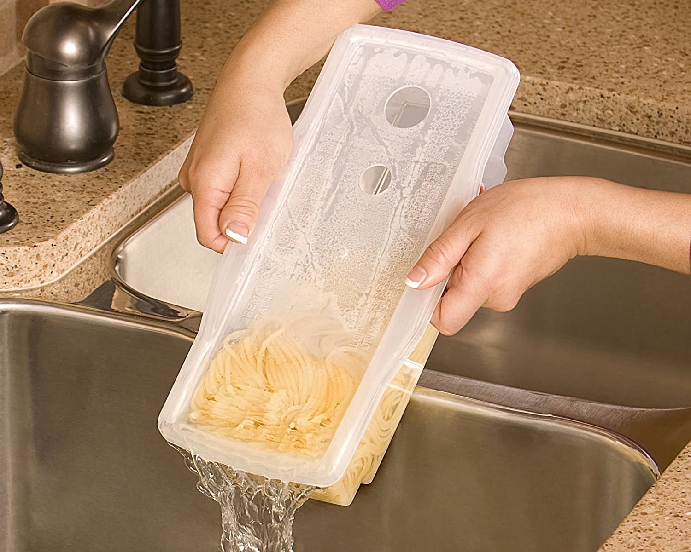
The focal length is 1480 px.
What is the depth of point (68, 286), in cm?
102.2
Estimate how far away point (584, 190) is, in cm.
90.6
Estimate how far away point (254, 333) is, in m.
0.878
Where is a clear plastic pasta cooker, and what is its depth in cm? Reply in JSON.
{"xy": [341, 263], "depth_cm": 91.1}
